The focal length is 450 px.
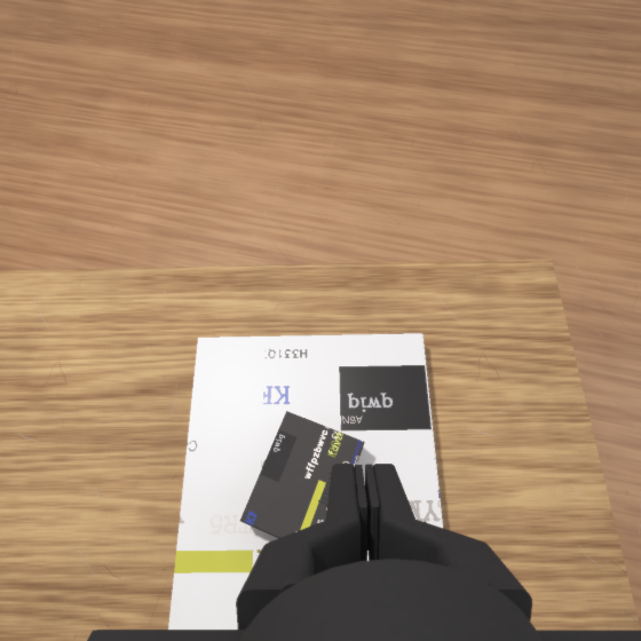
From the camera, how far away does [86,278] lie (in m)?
0.350

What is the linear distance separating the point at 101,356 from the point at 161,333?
1.78 inches

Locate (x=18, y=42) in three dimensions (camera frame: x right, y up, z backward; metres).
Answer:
(-0.310, 0.285, -0.461)

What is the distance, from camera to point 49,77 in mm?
440

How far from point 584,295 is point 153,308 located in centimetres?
32.2

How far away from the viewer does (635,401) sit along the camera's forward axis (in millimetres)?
303

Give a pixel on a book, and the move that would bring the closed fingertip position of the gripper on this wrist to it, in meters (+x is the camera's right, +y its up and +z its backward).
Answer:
[244,429], offset (-0.061, -0.013, -0.140)

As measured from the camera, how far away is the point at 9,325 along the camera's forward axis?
0.336 metres

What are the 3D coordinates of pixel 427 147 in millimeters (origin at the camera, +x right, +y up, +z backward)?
(94, 152, -393)

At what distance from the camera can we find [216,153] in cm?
39.7

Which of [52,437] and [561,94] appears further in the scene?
[561,94]

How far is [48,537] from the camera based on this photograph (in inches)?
10.99

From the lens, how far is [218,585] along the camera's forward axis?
0.813 ft

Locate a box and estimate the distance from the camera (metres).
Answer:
(298,476), 0.248 metres

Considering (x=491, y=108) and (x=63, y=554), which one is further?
(x=491, y=108)

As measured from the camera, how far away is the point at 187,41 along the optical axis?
455mm

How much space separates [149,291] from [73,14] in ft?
1.166

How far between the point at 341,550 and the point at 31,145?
0.452 meters

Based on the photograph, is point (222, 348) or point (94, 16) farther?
point (94, 16)
